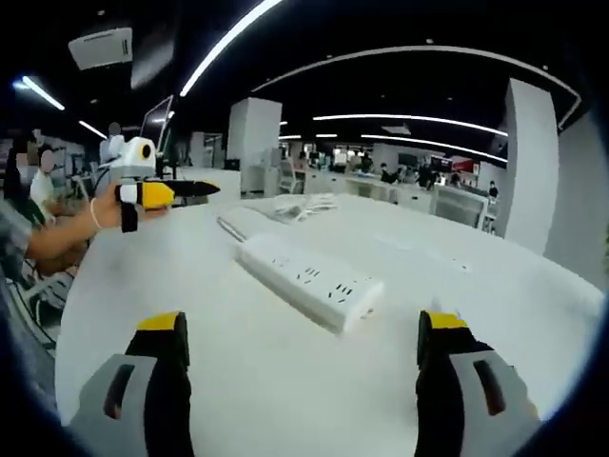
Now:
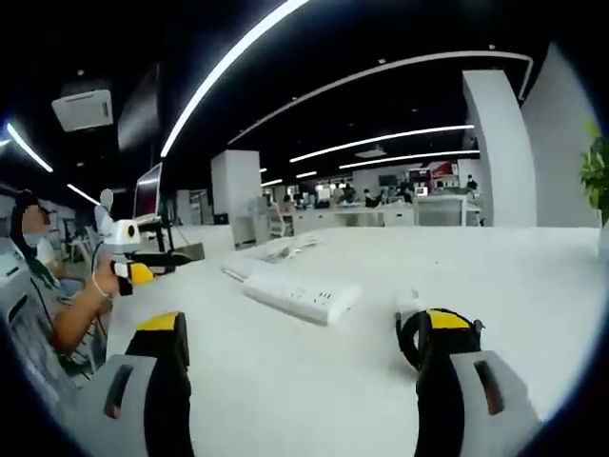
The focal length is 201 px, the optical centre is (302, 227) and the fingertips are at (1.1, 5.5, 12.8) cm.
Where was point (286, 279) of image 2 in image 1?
[294, 250]
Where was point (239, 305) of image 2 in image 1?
[234, 274]
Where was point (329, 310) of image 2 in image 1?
[348, 314]
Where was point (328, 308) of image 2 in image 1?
[347, 311]
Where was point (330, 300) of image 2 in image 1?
[350, 298]
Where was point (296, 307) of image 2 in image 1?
[304, 296]
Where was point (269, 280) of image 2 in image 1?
[273, 247]
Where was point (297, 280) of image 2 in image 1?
[307, 254]
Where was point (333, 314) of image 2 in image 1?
[351, 319]
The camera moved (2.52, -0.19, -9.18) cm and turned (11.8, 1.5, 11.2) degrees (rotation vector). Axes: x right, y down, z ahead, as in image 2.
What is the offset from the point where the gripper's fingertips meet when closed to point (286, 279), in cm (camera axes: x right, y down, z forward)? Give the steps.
In image 1: (294, 250)
Lens distortion: too large to triangulate
Depth by eye ≈ 36.5 cm
Right of the camera ≈ -3.0 cm
Down from the camera ≈ 9.6 cm
From the fingertips = (right, down, depth) - fingertips = (-3.0, 9.6, 36.5) - (1.1, 5.5, 12.8) = (-4.1, 4.1, 23.7) cm
Between the fingers? no
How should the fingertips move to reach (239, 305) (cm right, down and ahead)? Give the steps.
In image 1: (234, 274)
Lens distortion: too large to triangulate
Depth by eye ≈ 33.6 cm
Right of the camera ≈ -11.7 cm
Down from the camera ≈ 14.2 cm
From the fingertips = (right, down, depth) - fingertips = (-11.7, 14.2, 33.6) - (1.1, 5.5, 12.8) = (-12.8, 8.7, 20.8) cm
Between the fingers? no
